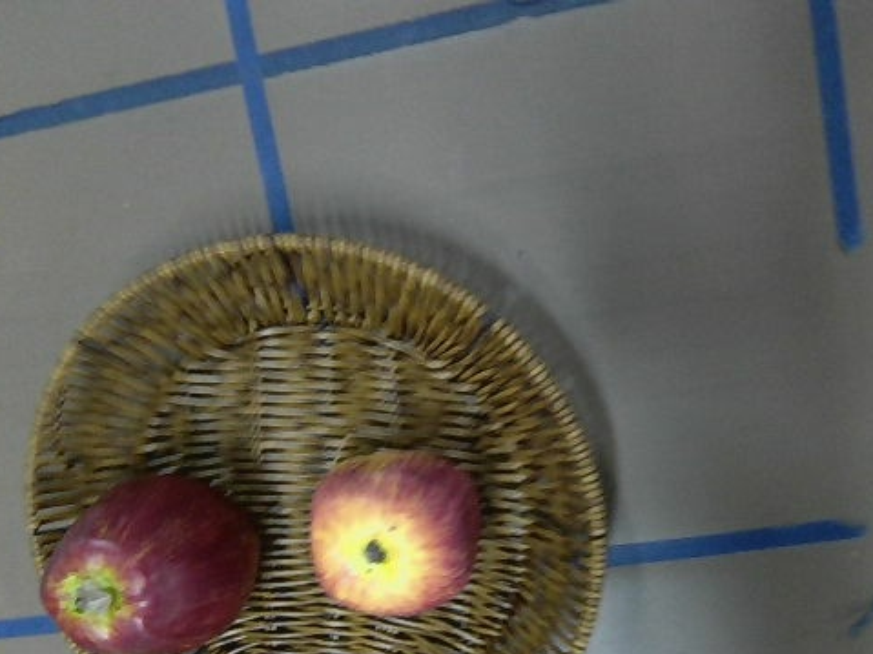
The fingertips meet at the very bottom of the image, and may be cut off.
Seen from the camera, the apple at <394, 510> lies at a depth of 32.2 cm.
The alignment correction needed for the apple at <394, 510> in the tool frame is 6.1 cm left and 2.3 cm down.
